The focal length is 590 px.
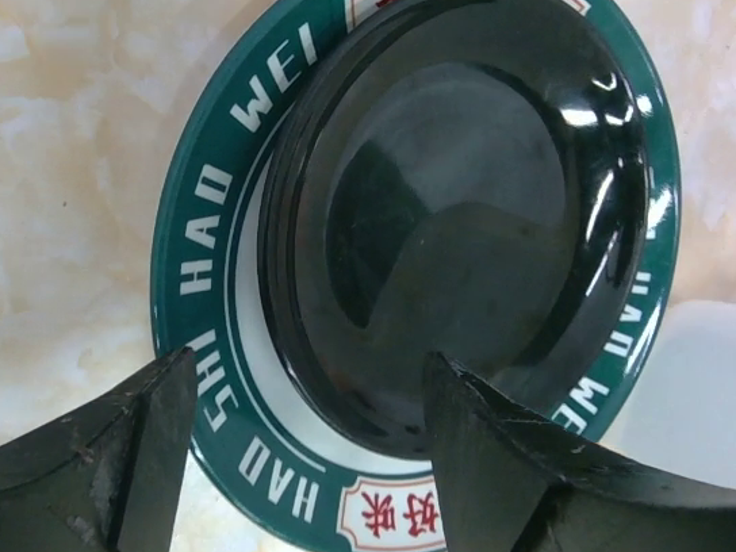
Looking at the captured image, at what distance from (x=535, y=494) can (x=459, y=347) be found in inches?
4.96

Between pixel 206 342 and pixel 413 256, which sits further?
pixel 413 256

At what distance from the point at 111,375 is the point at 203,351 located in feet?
0.108

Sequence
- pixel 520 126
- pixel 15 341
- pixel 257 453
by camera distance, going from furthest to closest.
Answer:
pixel 520 126 > pixel 257 453 > pixel 15 341

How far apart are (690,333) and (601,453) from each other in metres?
0.182

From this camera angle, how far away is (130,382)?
11.3 cm

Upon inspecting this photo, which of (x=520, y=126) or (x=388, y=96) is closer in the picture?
(x=388, y=96)

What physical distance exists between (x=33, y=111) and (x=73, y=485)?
11.0cm

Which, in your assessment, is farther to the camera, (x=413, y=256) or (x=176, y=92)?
(x=413, y=256)

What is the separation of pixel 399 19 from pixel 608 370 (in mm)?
157

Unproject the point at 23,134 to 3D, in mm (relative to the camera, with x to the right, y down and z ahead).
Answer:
(-88, -36, 140)

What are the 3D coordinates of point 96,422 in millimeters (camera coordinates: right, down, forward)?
(-44, 24, 90)

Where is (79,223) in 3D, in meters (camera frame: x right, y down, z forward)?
(-0.078, -0.014, 0.151)

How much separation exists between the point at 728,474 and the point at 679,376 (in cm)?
3.9

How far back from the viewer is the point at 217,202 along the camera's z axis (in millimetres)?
150

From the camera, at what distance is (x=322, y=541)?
182 millimetres

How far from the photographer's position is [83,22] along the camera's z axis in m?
0.143

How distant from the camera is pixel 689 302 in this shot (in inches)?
10.43

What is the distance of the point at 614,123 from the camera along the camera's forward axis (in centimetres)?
20.9

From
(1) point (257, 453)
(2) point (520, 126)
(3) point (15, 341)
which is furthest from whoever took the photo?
(2) point (520, 126)

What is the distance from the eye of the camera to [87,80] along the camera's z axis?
0.478ft

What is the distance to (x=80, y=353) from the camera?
6.18 inches

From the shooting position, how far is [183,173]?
5.50 inches
